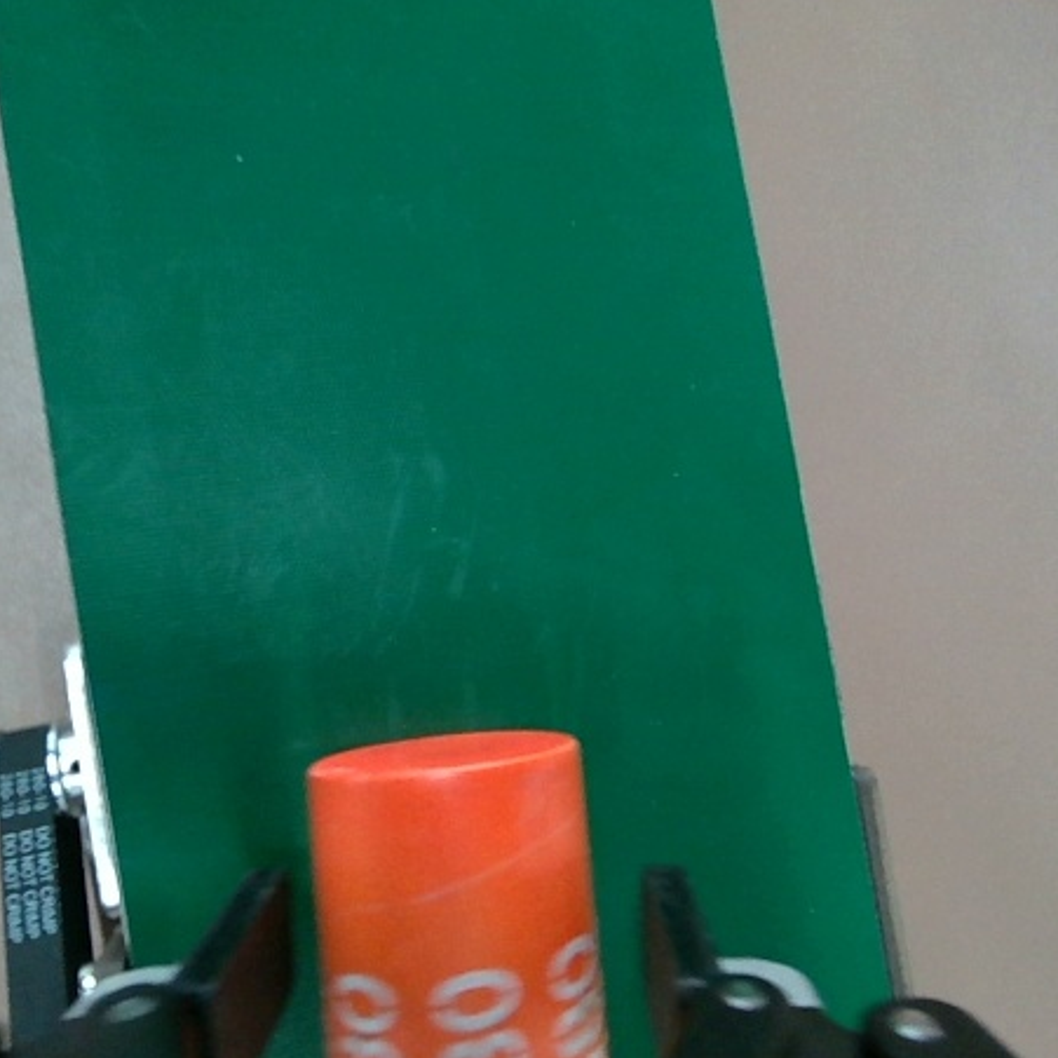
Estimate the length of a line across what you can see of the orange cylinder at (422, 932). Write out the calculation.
Actual size ~ 4.2 cm
Opposite edges: (320, 940), (596, 921)
Size in the image = sqrt((596 - 320)**2 + (940 - 921)**2) = 277 px
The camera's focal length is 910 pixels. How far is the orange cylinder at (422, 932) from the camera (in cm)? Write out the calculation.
Distance from the camera = focal length * actual size / size in the image = 910 * 4.2 / 277 = 13.8 cm
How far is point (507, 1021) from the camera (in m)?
0.128
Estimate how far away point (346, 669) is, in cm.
17.3
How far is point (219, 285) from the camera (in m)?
0.172
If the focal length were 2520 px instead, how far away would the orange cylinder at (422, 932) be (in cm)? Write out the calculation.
Distance from the camera = focal length * actual size / size in the image = 2520 * 4.2 / 277 = 38.2 cm
